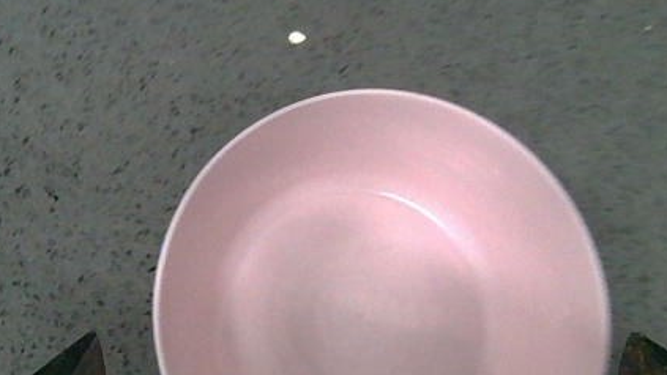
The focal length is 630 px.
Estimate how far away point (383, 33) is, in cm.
23.2
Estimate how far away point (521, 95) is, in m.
0.231
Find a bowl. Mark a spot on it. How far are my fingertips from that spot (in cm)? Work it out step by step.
Where the fingertips would meet: pixel (348, 350), depth: about 10.0 cm
Bowl: pixel (383, 311), depth: about 20.4 cm
Ahead = object depth - fingertip depth = 20.4 - 10.0 = 10.4 cm
Right of the fingertips: about 2.0 cm
Down from the fingertips: about 1.1 cm
Straight-line distance = sqrt(ahead^2 + right^2 + down^2) = sqrt(10.4^2 + 2.0^2 + 1.1^2) = 10.6 cm
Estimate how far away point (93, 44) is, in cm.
21.8
